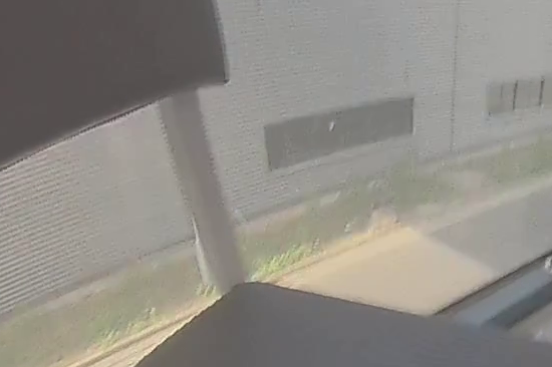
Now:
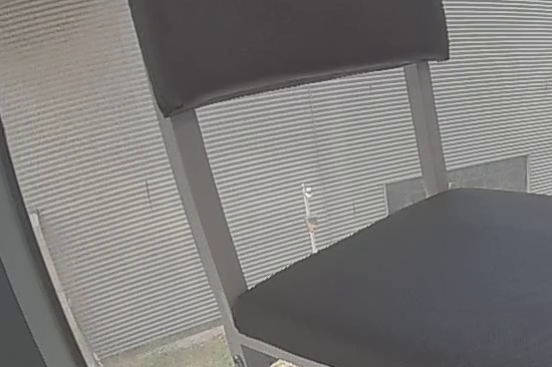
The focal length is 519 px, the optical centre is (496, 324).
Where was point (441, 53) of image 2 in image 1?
[216, 74]
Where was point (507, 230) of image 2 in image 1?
out of view
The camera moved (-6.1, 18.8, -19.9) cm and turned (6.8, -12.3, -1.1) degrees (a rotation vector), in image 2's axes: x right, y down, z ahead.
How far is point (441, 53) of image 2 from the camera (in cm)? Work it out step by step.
Same point in image 1: (216, 74)
Lens distortion: too large to triangulate
Estimated depth ≈ 60.2 cm
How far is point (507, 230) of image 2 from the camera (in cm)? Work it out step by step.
Same point in image 1: out of view, so can't triangulate
Estimated depth ≈ 50.7 cm
